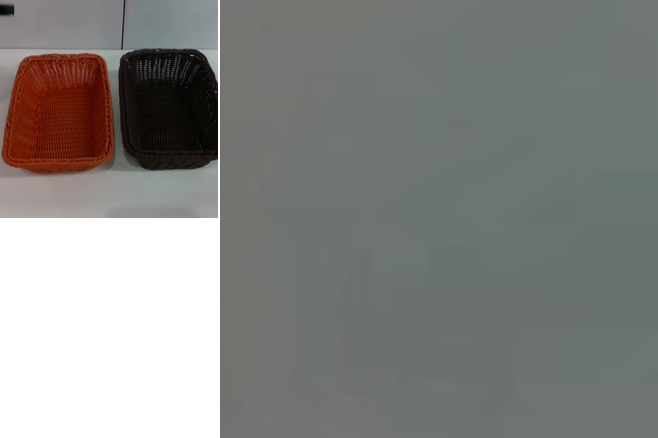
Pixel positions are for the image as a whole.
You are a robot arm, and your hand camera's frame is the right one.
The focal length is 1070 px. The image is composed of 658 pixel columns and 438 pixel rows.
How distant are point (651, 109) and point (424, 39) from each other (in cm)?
8.5

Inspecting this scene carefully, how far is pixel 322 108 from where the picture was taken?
28.0cm

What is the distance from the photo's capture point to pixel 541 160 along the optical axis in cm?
32.0

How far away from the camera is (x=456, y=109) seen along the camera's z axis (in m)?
0.297

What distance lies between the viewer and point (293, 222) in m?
0.295

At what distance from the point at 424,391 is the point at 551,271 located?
0.187 feet

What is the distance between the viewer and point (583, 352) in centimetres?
37.2

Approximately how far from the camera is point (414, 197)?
308mm

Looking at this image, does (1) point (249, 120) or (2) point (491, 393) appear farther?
(2) point (491, 393)

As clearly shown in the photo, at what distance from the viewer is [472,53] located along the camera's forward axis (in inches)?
11.40

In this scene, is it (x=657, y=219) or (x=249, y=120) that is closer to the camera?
(x=249, y=120)

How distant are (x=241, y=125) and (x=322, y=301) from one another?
64mm

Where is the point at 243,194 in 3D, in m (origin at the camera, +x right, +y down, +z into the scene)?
(-0.051, -0.006, 0.284)

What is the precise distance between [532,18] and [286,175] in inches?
3.11

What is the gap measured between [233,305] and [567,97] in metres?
0.113

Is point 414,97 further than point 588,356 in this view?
No

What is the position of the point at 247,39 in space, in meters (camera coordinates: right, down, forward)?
(-0.046, -0.043, 0.261)

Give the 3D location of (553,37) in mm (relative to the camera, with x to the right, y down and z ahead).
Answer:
(32, -51, 299)

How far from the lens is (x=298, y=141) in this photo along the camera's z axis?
28.2cm

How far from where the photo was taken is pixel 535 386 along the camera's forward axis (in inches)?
14.61

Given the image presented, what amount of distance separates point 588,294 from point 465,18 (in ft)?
0.384
